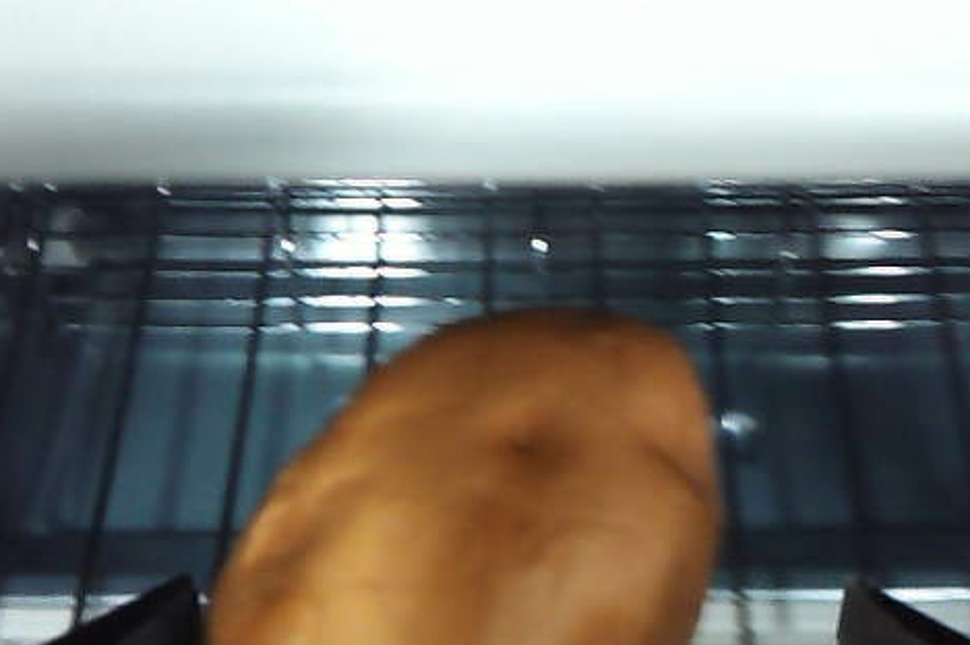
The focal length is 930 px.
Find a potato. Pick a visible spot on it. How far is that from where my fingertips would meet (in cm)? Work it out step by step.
Where the fingertips would meet: pixel (536, 600), depth ~ 13.4 cm
Potato: pixel (482, 592), depth ~ 9.9 cm
Forward = object depth - fingertip depth = 9.9 - 13.4 = -3.5 cm
Right of the fingertips ~ -0.6 cm
Down from the fingertips ~ -0.8 cm
Total distance = sqrt(forward**2 + right**2 + down**2) = sqrt((-3.5)**2 + (-0.6)**2 + (-0.8)**2) = 3.6 cm
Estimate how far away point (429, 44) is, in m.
0.053
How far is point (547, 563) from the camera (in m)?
0.102
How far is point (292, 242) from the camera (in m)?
0.257
